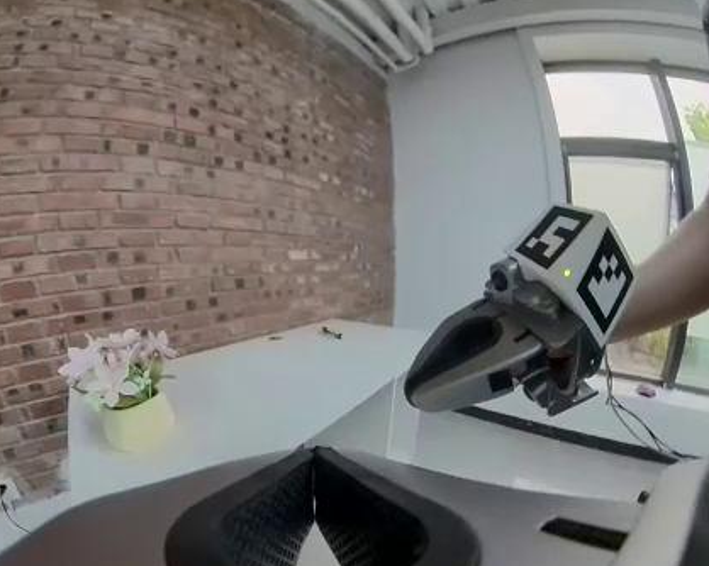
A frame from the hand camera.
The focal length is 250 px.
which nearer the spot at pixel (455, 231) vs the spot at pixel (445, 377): the spot at pixel (445, 377)
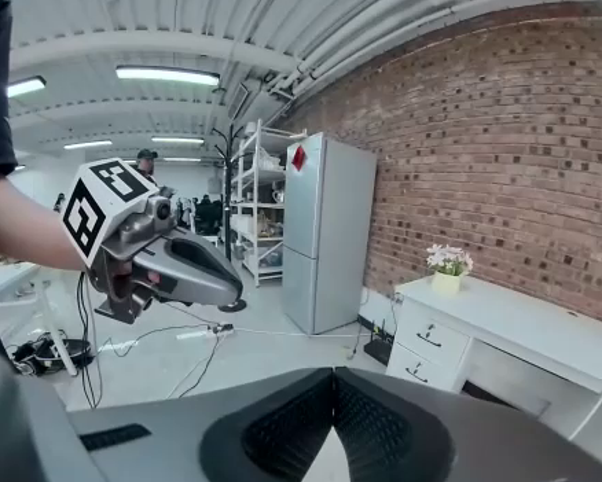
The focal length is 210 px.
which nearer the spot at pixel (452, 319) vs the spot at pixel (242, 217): the spot at pixel (452, 319)
